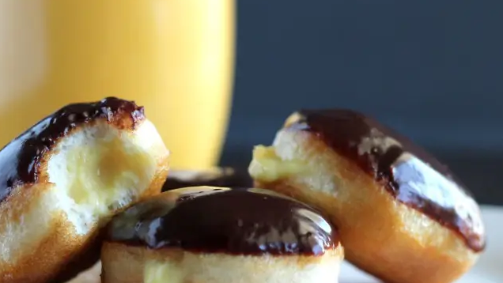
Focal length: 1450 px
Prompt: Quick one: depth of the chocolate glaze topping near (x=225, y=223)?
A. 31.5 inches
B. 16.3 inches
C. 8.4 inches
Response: B.

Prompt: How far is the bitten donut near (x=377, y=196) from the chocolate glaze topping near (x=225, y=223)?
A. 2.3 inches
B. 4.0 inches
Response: A.

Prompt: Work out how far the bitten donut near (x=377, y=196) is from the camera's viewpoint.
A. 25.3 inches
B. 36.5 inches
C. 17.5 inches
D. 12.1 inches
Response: C.

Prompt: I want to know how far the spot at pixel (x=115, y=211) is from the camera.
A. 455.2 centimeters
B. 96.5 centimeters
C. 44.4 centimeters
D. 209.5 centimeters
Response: C.

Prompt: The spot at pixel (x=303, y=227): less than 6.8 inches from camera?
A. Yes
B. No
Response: B.

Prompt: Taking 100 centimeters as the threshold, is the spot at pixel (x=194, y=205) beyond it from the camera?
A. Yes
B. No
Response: B.

